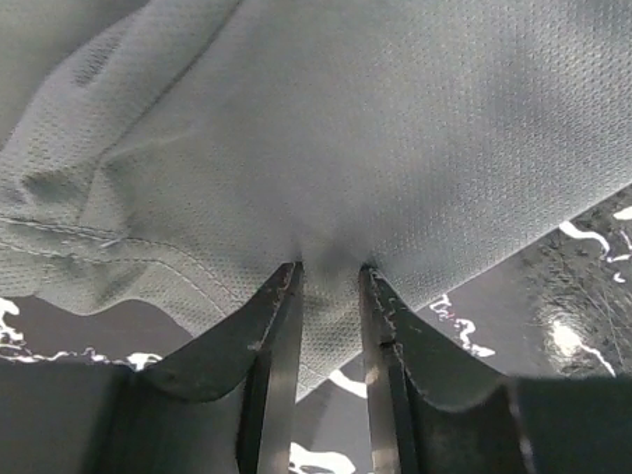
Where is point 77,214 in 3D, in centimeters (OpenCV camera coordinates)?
(-5.7, -0.5, 13.2)

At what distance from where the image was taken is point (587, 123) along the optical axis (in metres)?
0.11

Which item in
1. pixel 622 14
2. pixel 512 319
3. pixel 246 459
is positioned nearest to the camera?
pixel 246 459

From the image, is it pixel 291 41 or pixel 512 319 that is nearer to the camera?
pixel 291 41

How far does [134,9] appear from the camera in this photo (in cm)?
11.5

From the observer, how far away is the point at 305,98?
0.12 m

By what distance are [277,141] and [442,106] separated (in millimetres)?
38

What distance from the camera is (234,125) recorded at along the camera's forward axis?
125 mm

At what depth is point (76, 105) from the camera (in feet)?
0.37

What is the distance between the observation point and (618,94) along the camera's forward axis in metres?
0.10

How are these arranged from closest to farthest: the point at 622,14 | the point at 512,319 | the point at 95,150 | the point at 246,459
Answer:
the point at 246,459 < the point at 622,14 < the point at 95,150 < the point at 512,319

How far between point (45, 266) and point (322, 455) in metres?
0.13

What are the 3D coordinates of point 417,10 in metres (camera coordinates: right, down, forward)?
(0.020, -0.044, 0.104)

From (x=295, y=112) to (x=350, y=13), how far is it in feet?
0.08

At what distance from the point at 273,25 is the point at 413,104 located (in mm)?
34

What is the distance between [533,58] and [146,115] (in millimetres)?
82

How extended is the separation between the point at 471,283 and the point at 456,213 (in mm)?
30

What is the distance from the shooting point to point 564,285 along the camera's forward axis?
0.14 metres

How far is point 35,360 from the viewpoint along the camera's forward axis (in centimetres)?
21.1

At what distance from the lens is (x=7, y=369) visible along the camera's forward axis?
3.5 cm

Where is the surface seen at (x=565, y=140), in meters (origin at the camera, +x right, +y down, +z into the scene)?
(0.053, -0.020, 0.112)

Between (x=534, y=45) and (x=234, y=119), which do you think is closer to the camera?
(x=534, y=45)

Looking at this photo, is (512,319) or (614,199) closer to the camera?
(614,199)
